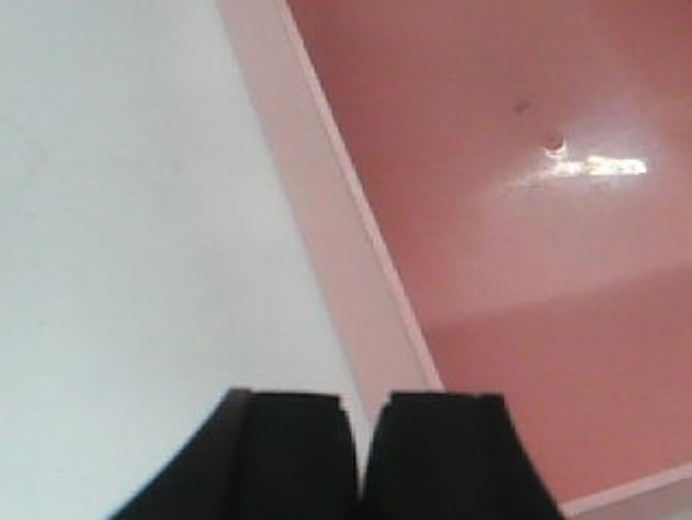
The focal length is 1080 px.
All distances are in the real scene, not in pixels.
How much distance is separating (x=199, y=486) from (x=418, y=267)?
1.023ft

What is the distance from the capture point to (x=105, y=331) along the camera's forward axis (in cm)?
37.8

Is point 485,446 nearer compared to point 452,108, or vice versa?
point 485,446

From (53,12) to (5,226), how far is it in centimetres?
10.1

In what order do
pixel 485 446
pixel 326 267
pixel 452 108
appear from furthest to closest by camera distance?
1. pixel 452 108
2. pixel 326 267
3. pixel 485 446

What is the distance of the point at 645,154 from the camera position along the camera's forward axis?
1.461 ft

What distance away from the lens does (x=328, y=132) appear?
290 millimetres

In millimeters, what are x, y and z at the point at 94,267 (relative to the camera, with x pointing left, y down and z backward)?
(90, 3, -389)

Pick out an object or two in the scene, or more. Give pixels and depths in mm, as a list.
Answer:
- salmon pink tub [610, 154]: 442 mm

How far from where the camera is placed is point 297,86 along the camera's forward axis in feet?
1.026

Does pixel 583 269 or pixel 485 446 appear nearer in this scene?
pixel 485 446

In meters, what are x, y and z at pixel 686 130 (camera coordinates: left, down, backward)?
(-0.144, -0.055, -0.456)

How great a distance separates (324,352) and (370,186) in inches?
2.84

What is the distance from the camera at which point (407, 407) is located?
108mm

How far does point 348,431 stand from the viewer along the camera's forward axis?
108 millimetres

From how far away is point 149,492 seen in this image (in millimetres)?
91

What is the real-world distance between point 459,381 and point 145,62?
0.586 feet

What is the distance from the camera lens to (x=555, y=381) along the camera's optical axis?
387 mm
